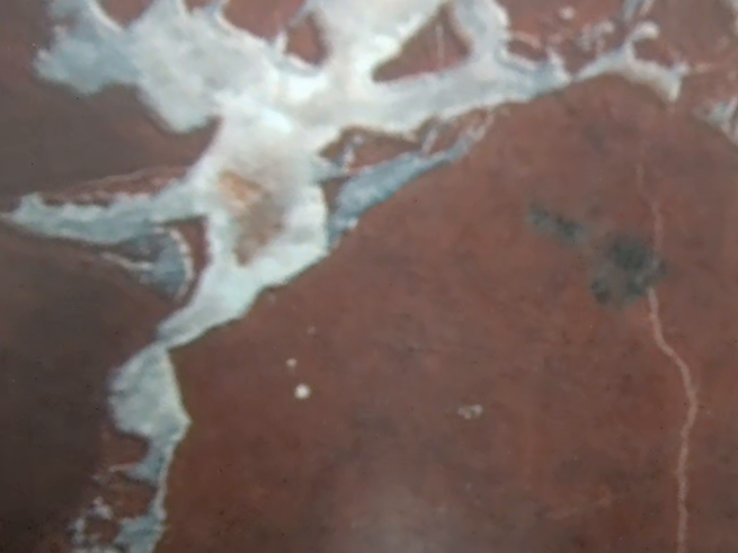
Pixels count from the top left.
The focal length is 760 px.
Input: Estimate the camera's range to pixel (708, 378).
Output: approx. 81 mm
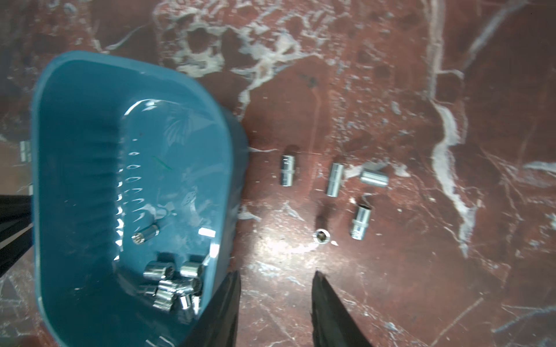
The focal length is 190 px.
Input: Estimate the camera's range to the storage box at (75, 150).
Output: approx. 176 mm
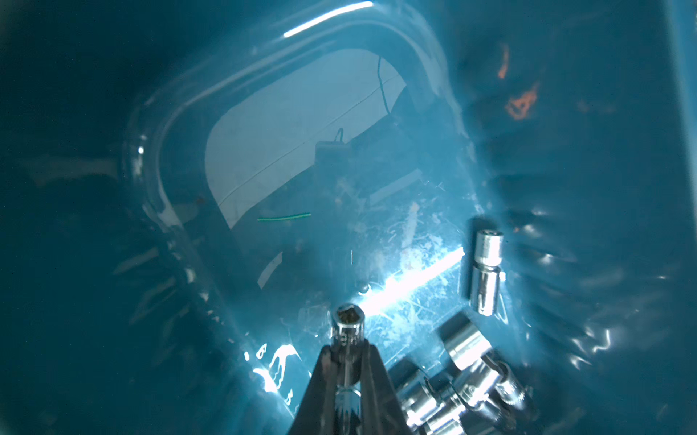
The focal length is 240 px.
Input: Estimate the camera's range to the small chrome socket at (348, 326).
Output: approx. 85 mm
